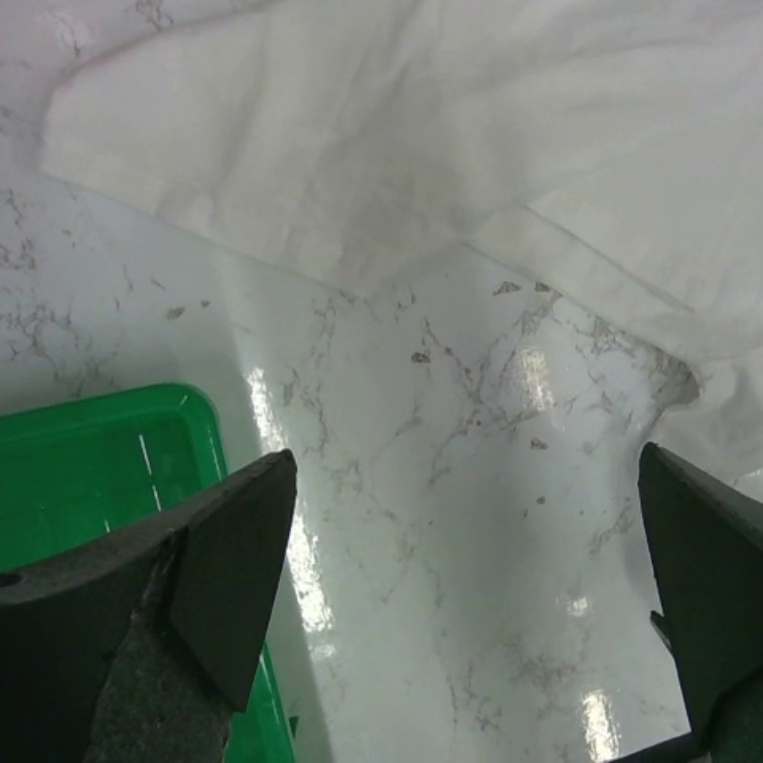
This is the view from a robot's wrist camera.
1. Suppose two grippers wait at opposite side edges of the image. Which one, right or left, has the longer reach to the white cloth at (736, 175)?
left
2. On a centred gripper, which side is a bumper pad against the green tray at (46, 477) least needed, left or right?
right
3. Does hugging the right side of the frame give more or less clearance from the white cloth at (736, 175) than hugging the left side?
less
